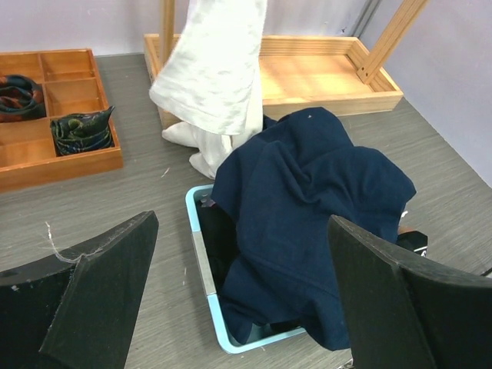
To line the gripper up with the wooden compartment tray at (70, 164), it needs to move 25.8 cm to the left.
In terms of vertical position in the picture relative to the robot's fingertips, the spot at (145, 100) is further up.
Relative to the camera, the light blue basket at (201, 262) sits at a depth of 35.3 cm.
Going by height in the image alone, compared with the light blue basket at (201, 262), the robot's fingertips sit higher.
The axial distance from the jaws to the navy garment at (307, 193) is 12.1 cm.
